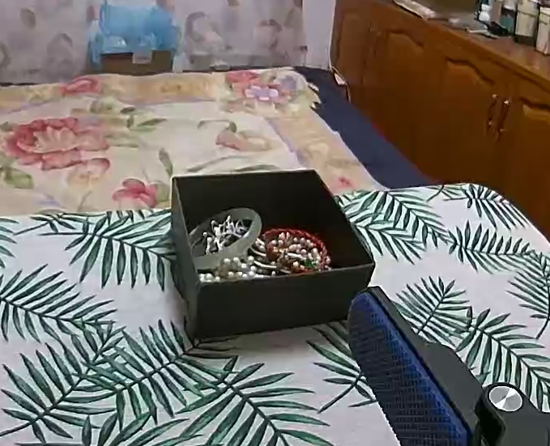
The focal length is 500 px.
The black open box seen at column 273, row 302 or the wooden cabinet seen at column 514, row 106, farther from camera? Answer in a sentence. Between the black open box seen at column 273, row 302 and the wooden cabinet seen at column 514, row 106, the greater distance from the camera belongs to the wooden cabinet.
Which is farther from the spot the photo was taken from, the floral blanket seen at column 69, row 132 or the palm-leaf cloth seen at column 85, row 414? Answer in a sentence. Comparing the floral blanket seen at column 69, row 132 with the palm-leaf cloth seen at column 85, row 414, the object at greater depth is the floral blanket.
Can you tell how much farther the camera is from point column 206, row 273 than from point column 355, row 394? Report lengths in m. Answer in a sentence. Point column 206, row 273 sits deeper in the scene than point column 355, row 394, by 0.05 m.
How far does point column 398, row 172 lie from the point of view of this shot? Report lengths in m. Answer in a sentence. Relative to the camera, point column 398, row 172 sits at a depth of 1.21 m.
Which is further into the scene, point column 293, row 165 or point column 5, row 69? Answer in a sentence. Ranking point column 293, row 165 and point column 5, row 69 by depth, the farther comes out as point column 5, row 69.
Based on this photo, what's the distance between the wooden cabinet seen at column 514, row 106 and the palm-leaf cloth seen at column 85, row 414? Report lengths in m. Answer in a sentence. The real-world distance between the wooden cabinet seen at column 514, row 106 and the palm-leaf cloth seen at column 85, row 414 is approximately 1.52 m.
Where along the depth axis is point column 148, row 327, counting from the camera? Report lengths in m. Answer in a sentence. Point column 148, row 327 appears at a camera distance of 0.35 m.
